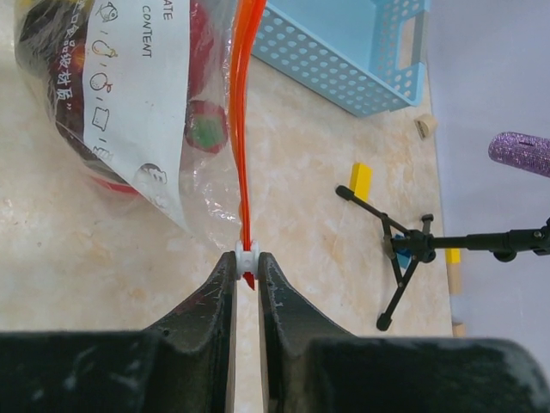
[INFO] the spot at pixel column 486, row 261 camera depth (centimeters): 60.4
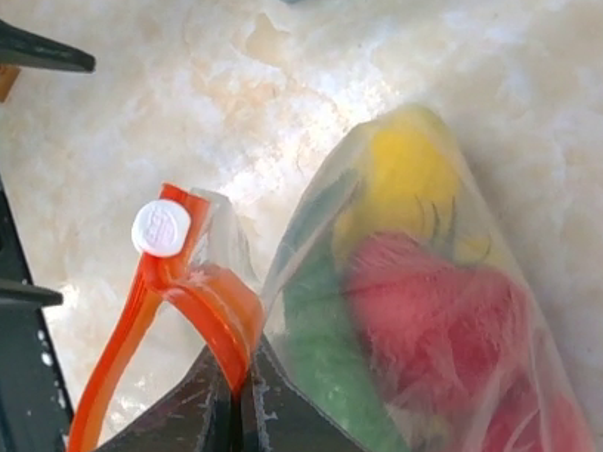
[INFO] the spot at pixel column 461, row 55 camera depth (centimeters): 38.1
